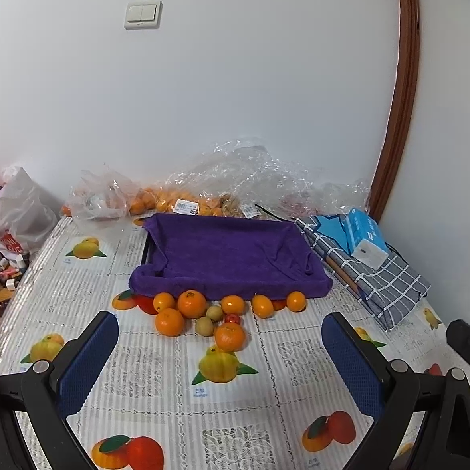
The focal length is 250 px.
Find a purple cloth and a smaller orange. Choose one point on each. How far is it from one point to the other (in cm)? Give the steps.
Purple cloth: pixel (219, 257), depth ≈ 48.2 cm
Smaller orange: pixel (232, 304), depth ≈ 36.2 cm
Difference across the image ≈ 6.8 cm
Depth difference = 48.2 - 36.2 = 12.0 cm
Total distance = √(difference across the image² + depth difference²) = √(6.8² + 12.0²) = 13.8 cm
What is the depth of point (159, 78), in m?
0.500
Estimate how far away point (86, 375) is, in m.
0.072
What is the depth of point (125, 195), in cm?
51.9
